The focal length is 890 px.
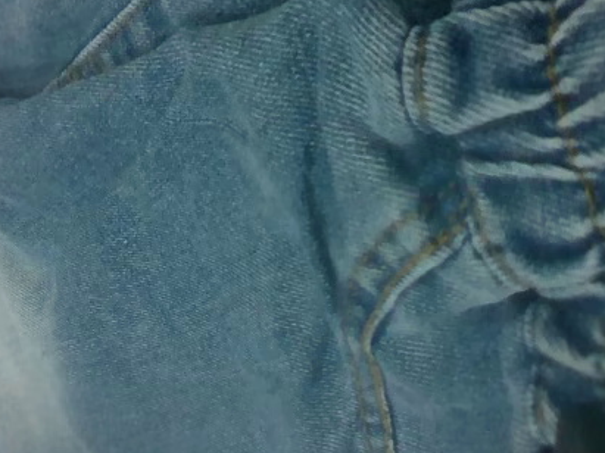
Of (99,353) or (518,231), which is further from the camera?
(99,353)

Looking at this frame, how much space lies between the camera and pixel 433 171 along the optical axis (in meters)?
0.159

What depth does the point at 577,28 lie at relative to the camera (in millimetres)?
131

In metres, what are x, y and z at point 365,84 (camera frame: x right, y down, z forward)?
(0.012, -0.026, 0.165)

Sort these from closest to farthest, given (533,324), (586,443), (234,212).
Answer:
1. (586,443)
2. (533,324)
3. (234,212)

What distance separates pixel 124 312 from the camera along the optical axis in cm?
26.2

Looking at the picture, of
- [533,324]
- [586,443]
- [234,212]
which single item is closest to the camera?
[586,443]

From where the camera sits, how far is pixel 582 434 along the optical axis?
11.3 cm

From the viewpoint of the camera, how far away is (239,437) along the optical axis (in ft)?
0.786

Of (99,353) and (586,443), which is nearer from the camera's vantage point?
(586,443)

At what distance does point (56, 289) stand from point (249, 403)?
0.301ft

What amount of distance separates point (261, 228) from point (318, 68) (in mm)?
48

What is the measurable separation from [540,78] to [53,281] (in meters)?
0.196

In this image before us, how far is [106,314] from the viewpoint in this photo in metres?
0.270

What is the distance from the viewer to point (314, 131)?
18.0cm

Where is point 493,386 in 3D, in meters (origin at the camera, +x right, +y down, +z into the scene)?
(0.035, 0.029, 0.166)

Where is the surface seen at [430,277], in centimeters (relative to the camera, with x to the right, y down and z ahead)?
(2.4, 0.9, 16.5)

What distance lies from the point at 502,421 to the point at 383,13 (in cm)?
7.8

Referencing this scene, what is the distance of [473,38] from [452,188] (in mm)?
26

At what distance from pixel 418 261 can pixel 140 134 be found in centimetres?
9.7

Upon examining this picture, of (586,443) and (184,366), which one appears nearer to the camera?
(586,443)

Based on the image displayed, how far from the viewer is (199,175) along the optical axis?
0.219m

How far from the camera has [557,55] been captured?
5.30 inches
